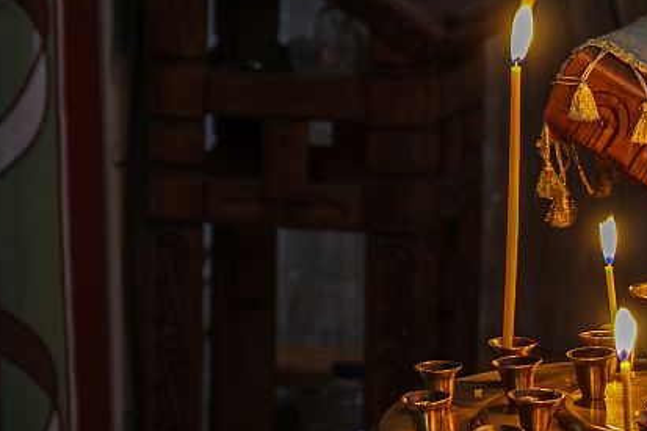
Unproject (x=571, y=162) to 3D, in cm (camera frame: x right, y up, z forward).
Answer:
(30, 7, 278)

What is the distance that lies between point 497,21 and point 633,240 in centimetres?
143

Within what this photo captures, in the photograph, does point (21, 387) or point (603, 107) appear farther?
point (21, 387)

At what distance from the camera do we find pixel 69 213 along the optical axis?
4578 mm

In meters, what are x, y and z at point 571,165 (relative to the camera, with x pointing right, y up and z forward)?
(0.31, 0.06, 2.83)

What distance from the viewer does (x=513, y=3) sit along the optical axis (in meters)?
5.27

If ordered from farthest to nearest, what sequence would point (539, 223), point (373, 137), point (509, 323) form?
point (539, 223)
point (373, 137)
point (509, 323)

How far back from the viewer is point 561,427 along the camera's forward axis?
2371 millimetres

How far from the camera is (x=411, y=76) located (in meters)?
4.32

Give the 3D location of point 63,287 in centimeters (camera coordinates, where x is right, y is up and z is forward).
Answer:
(-53, -15, 460)

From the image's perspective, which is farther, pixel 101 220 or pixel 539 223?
pixel 539 223

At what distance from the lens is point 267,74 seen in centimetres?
440

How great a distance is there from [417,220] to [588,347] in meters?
1.88

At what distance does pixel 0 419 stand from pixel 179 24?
0.92 meters

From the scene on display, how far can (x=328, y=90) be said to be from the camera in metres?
4.37

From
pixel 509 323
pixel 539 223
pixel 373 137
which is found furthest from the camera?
pixel 539 223

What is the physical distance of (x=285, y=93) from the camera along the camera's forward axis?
4.38 metres

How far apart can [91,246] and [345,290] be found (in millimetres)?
1812

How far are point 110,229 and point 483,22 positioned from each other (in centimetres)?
89

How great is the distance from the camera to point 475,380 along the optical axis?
2616mm

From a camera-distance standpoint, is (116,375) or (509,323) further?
(116,375)

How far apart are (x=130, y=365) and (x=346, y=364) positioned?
633mm

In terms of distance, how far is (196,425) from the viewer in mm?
4596
